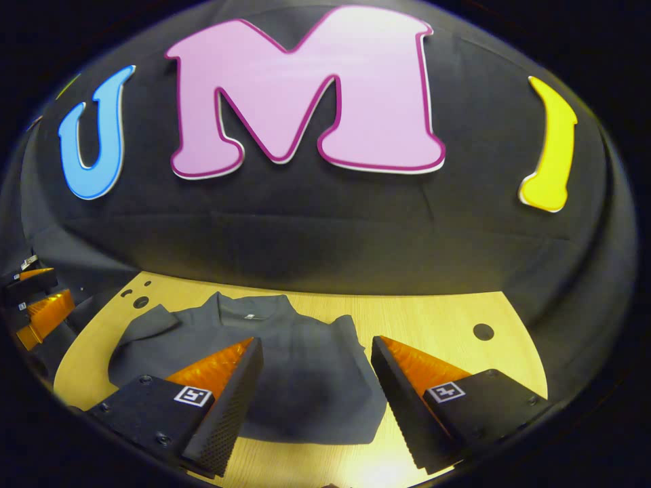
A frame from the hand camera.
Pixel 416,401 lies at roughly 6.4cm from the camera.
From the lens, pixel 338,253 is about 35.6cm away.
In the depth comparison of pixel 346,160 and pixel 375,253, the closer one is pixel 346,160.
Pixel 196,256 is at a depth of 40.0cm.
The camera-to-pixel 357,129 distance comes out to 20.8cm.
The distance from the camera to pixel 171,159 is 22.6cm.
